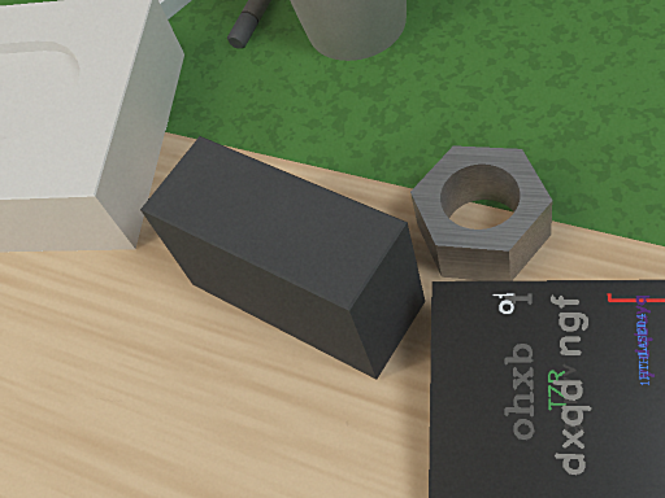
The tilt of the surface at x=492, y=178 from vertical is 0 deg.
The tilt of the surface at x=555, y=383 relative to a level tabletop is 15 deg.
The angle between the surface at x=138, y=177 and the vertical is 0 deg.
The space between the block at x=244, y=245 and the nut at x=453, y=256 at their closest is 0.4 in.
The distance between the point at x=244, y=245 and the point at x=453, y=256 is 2.6 in.
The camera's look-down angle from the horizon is 57 deg.
